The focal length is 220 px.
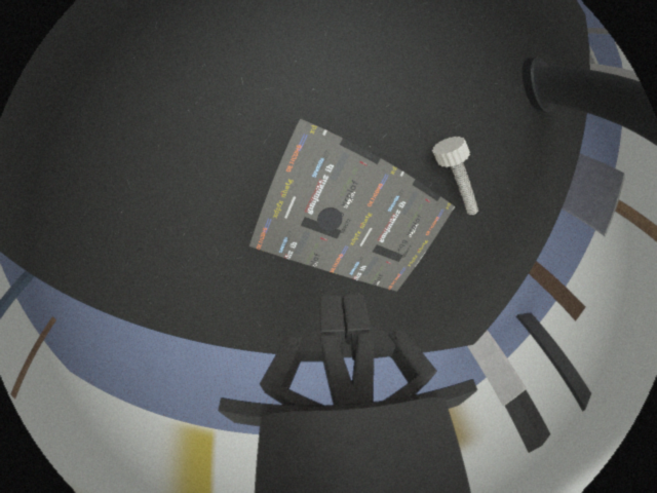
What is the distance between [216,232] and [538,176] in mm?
498

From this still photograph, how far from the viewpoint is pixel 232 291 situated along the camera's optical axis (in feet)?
0.862

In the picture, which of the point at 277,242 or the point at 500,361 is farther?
the point at 500,361

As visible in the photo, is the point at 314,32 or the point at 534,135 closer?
the point at 314,32

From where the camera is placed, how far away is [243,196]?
0.206 metres

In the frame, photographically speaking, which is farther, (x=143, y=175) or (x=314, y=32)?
(x=143, y=175)

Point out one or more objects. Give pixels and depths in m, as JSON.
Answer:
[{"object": "coin", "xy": [330, 219], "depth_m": 0.202}, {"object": "bolt", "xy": [453, 156], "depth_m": 0.178}, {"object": "book", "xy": [365, 205], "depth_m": 0.203}]

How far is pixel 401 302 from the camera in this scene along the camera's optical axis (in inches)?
12.62

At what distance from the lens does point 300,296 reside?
0.925ft

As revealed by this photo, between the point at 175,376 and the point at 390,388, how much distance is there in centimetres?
235.0

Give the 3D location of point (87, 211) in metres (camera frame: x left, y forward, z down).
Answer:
(0.329, 0.165, -0.048)

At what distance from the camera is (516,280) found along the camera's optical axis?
0.371 m

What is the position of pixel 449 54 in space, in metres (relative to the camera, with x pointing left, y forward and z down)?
(-0.133, 0.149, -0.210)

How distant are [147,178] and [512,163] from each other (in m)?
0.472

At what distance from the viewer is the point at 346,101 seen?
6.81 inches

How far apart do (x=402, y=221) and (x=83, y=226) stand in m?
0.434

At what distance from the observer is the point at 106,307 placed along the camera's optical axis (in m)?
0.246

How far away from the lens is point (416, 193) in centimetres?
20.3
